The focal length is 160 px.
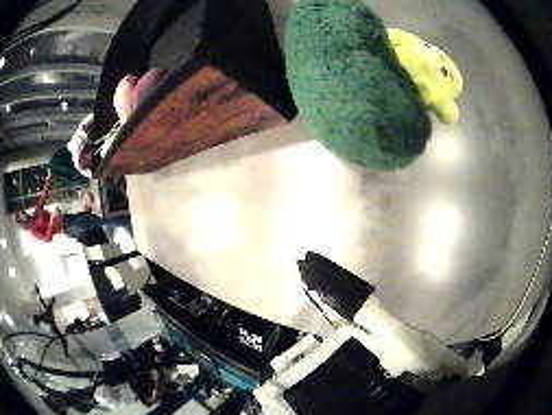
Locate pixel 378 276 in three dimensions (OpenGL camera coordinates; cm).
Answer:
(11.6, -7.6, -16.0)

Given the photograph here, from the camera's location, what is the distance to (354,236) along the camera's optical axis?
0.17 metres

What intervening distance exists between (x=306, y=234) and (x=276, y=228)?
39 mm

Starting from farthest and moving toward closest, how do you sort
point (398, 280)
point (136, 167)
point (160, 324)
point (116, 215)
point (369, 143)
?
point (116, 215) > point (160, 324) > point (136, 167) > point (398, 280) > point (369, 143)

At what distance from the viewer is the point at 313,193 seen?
0.588 feet

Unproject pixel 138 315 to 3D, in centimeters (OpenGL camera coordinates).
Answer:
(-40.9, -33.6, -33.6)

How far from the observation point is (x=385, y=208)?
15.0cm

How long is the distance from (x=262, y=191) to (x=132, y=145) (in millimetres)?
162

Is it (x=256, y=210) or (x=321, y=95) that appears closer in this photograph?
(x=321, y=95)

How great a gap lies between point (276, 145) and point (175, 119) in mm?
113

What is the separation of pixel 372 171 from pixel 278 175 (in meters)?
0.10

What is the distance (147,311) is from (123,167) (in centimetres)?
44.6

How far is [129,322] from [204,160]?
20.51 inches

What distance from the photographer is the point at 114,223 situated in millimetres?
1438

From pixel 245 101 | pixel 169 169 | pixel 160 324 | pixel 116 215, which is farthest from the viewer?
pixel 116 215

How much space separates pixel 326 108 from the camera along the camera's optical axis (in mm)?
85

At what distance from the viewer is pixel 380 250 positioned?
0.16 m

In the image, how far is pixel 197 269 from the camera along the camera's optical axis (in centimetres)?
30.1

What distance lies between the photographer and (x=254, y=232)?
0.22 meters

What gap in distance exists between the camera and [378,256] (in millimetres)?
159

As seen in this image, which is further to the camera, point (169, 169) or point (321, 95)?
point (169, 169)

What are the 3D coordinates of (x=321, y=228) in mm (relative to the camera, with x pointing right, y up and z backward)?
(51, -23, -181)

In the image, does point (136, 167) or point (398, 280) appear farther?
point (136, 167)
